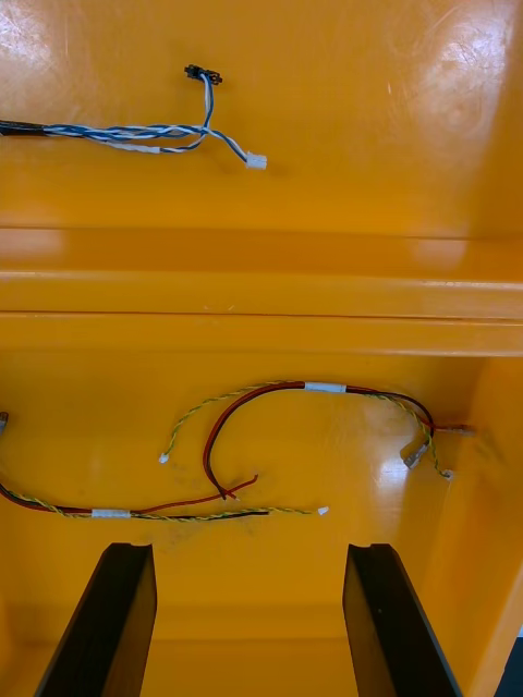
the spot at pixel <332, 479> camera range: 26.7 cm
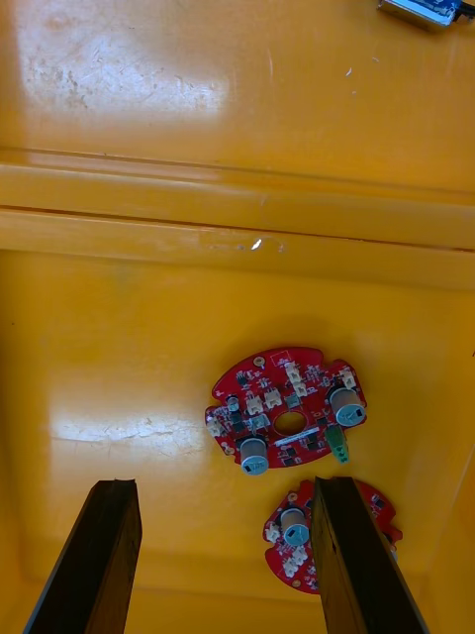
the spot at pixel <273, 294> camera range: 21.4 cm
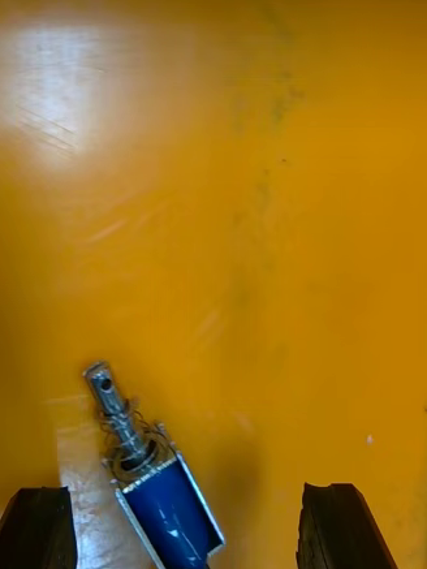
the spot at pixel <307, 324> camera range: 12.6 cm
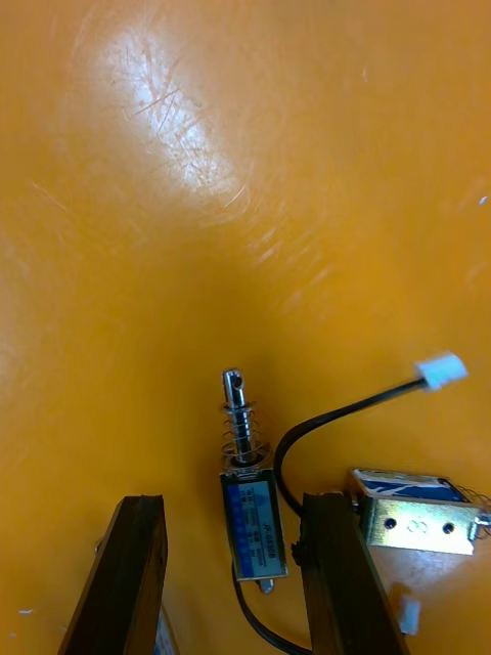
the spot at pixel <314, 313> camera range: 10.8 cm
